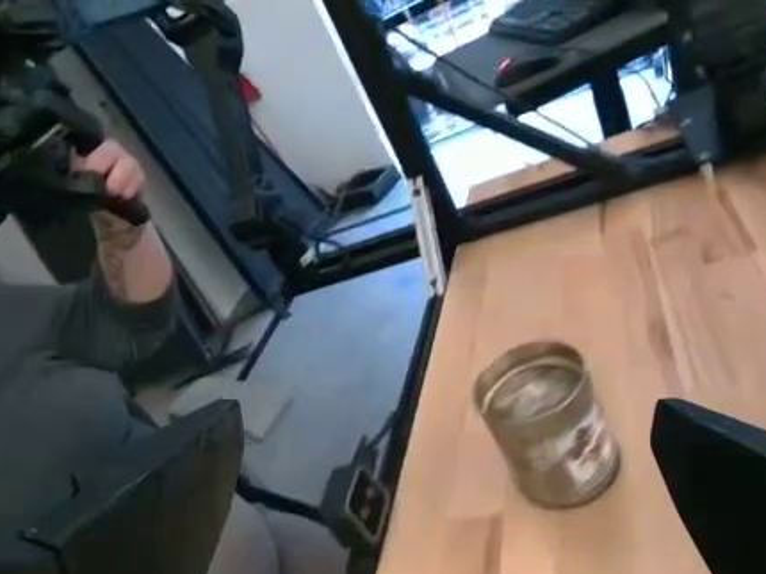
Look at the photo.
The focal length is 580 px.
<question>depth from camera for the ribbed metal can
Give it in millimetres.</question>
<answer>392</answer>
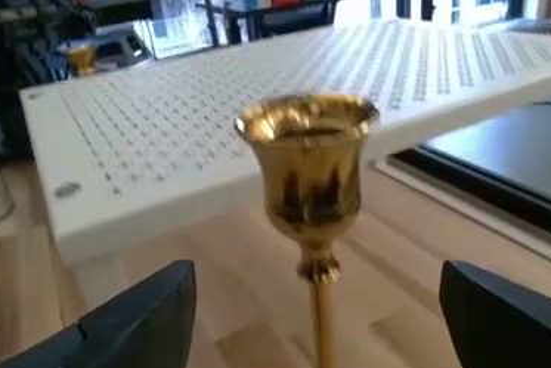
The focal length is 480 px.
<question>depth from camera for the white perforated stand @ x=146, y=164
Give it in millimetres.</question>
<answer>193</answer>
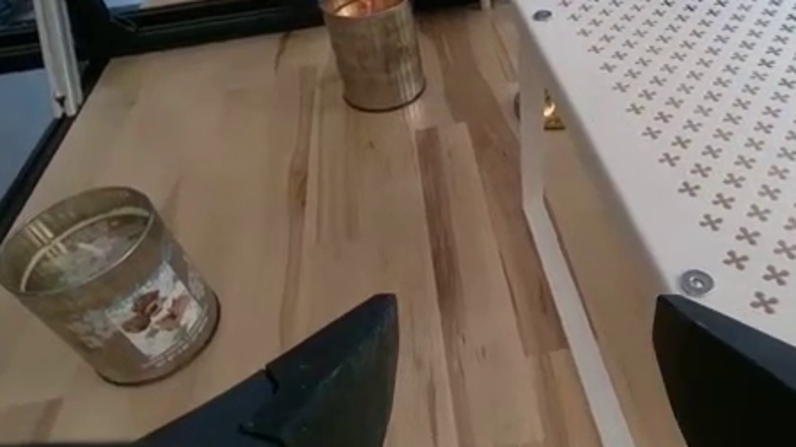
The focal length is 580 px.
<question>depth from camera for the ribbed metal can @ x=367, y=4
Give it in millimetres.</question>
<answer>495</answer>
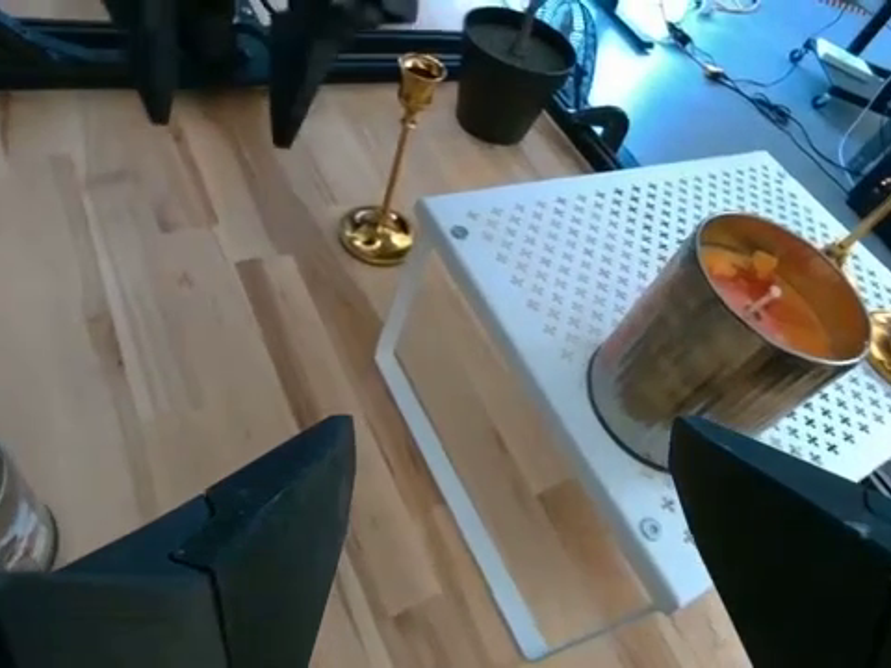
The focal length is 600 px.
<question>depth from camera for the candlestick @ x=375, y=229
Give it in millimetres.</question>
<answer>505</answer>
